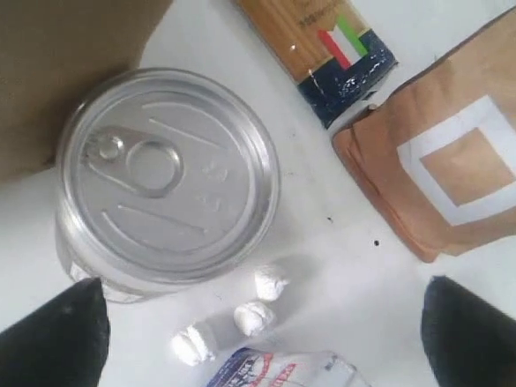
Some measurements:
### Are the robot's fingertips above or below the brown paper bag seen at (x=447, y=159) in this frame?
below

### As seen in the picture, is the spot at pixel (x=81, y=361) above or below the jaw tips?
below

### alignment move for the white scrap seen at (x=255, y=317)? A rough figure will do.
0.00 meters to the left, then 0.09 meters down

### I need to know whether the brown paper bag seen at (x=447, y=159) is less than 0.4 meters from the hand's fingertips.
yes

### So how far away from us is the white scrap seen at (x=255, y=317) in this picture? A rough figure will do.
0.25 meters

